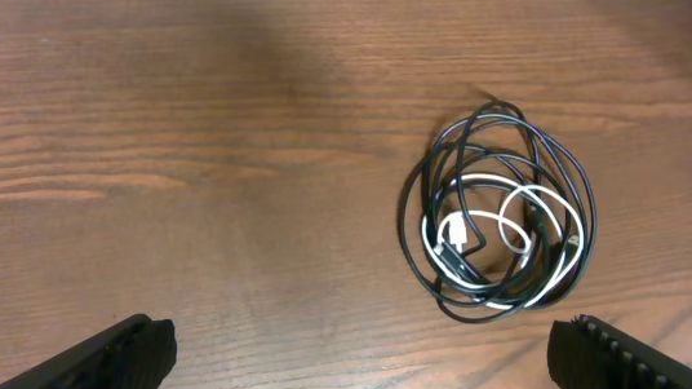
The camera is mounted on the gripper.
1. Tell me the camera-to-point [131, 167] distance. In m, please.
0.341m
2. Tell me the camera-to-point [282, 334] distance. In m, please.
0.335m
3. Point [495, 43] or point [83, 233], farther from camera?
Point [495, 43]
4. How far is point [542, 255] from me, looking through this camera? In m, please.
0.367m
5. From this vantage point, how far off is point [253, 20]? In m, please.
0.380m
